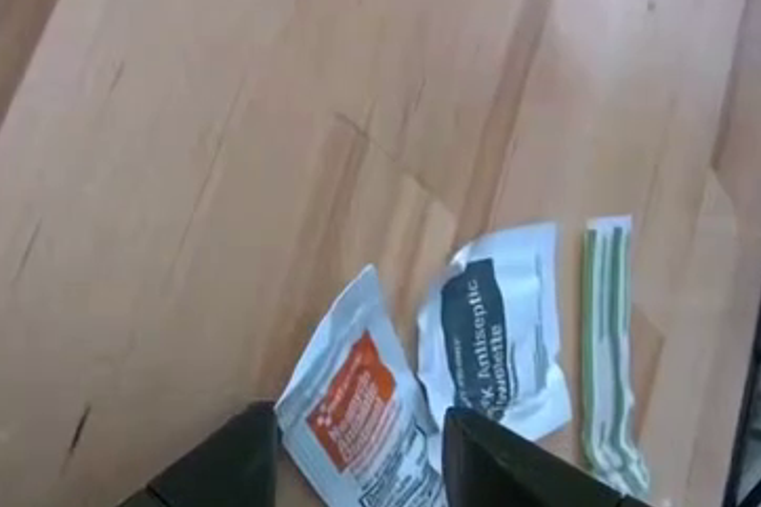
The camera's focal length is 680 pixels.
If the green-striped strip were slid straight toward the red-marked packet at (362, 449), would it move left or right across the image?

left

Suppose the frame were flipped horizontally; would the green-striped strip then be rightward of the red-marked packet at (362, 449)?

no

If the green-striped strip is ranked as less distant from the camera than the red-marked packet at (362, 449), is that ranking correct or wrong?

wrong

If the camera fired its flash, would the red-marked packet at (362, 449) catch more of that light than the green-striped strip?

yes

